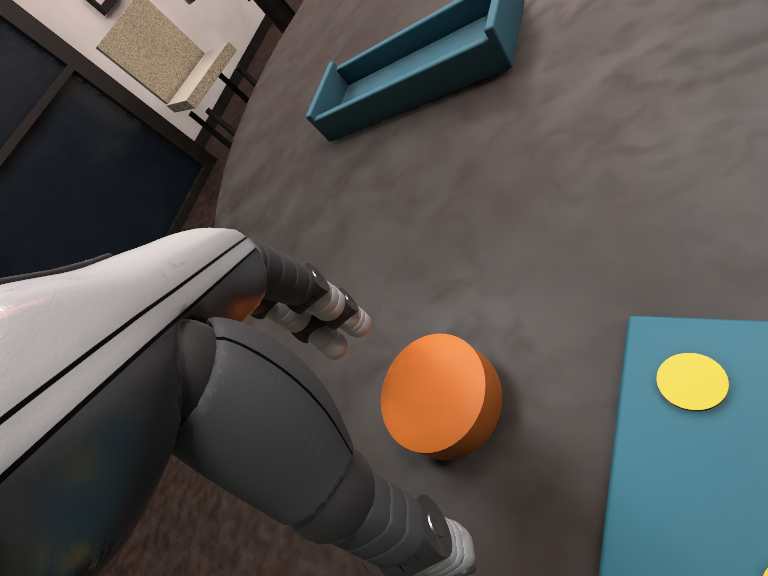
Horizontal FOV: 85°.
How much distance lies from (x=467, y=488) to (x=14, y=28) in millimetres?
3375

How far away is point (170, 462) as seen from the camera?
171.2cm

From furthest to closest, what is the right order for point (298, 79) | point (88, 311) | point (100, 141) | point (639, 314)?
1. point (100, 141)
2. point (298, 79)
3. point (639, 314)
4. point (88, 311)

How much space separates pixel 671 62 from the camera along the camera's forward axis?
222 mm

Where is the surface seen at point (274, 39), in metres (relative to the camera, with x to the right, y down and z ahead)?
(-1.002, -2.274, 3.863)

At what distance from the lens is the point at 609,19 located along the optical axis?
10.43 inches

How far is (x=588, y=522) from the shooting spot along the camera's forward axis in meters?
0.152

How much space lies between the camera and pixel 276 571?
1162 mm

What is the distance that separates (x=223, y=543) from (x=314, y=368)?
137.1 centimetres

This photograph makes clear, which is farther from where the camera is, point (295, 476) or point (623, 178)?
point (623, 178)

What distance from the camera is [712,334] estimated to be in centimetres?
14.9

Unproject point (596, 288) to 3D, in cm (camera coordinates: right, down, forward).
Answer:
(9.6, 0.0, 19.0)

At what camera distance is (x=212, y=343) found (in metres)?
0.082

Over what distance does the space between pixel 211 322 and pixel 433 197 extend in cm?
22.3

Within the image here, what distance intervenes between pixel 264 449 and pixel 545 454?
13.1 cm

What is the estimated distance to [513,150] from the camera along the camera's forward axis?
10.32 inches

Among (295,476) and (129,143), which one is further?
(129,143)

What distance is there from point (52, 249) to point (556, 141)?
296.7cm

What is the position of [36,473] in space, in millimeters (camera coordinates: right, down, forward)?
(-40, 21, 48)

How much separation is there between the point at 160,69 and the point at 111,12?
1149mm

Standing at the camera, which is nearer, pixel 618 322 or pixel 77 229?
pixel 618 322

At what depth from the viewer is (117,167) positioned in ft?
8.901

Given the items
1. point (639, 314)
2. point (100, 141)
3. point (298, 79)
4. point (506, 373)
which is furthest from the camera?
point (100, 141)
